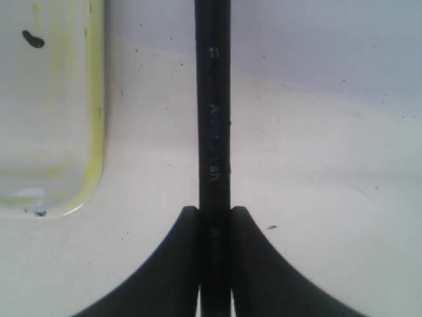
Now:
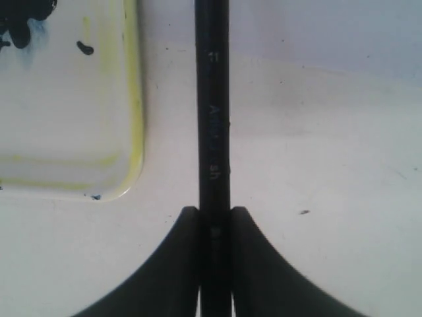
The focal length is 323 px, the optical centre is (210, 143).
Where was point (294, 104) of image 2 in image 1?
[269, 121]
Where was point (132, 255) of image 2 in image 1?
[80, 275]
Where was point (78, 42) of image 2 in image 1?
[25, 32]
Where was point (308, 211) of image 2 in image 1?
[276, 226]
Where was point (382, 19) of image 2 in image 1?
[359, 45]
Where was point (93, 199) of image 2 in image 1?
[36, 216]
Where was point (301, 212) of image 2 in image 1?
[268, 227]
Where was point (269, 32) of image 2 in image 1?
[250, 46]
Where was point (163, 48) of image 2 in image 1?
[132, 49]
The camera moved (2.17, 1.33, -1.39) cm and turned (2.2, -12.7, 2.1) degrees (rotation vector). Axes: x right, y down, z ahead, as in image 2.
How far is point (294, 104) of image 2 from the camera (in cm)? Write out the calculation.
In image 1: (269, 121)
Lens distortion: small
Without the rotation = (269, 121) rotated by (-2.2, 12.7, -2.1) degrees = (347, 129)
Disparity in x = 347 − 294 = 53 px
Pixels from centre = 347 − 210 = 137 px
Depth = (focal length × move right − pixels from centre × move ahead) / disparity = (323 × 2.17 − 137 × (-1.39)) / 53 = (700.91 − (-190.43)) / 53 = 891.34 / 53 = 16.8 cm
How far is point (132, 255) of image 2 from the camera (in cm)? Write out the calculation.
In image 1: (80, 275)
Lens distortion: small
Without the rotation = (80, 275) rotated by (-2.2, 12.7, -2.1) degrees = (161, 285)
Disparity in y = 285 − 255 = 30 px
Pixels from centre = 285 − 143 = 142 px
Depth = (focal length × move down − pixels from centre × move ahead) / disparity = (323 × 1.33 − 142 × (-1.39)) / 30 = (429.59 − (-197.38)) / 30 = 626.97 / 30 = 20.9 cm
